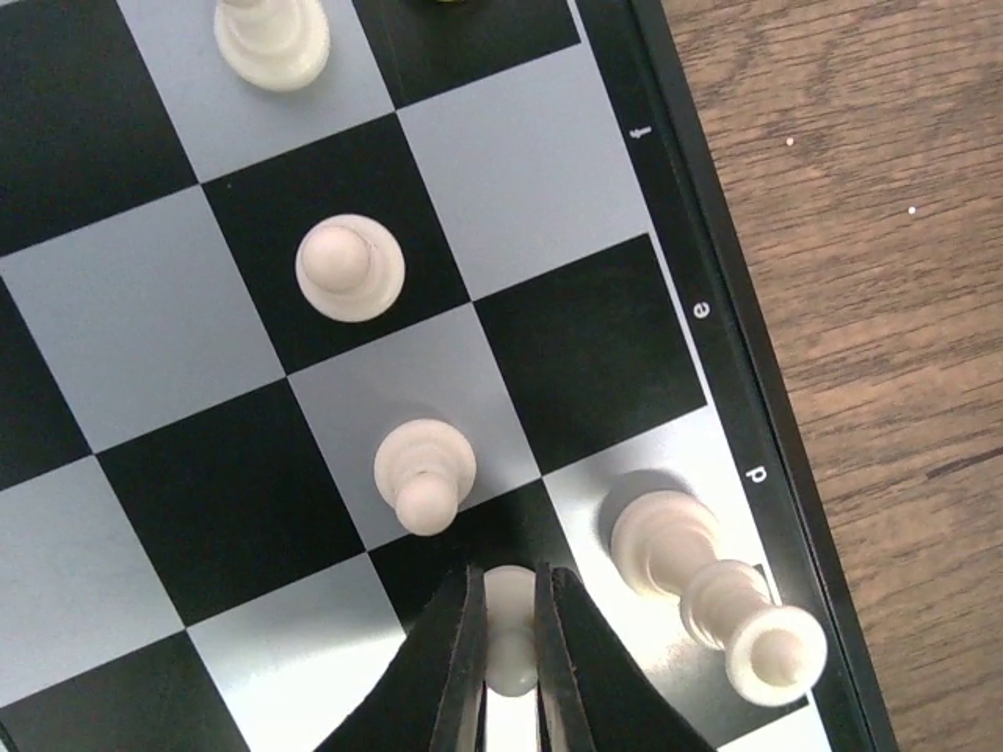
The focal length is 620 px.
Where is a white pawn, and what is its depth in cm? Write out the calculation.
Pixel: (666, 536)
Edges: (628, 507), (810, 688)
Apparent span = √((810 - 628)² + (688 - 507)²) = 257 px
True span ≈ 3.8 cm
Depth = focal length · true span / apparent span = 620 · 3.8 / 257 = 9.2 cm
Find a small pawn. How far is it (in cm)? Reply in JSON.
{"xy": [350, 259], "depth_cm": 7.5}
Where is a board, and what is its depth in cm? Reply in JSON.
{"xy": [213, 583], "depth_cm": 9.9}
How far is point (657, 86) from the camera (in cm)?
10.0
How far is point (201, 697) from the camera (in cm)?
10.1
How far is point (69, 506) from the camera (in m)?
0.095
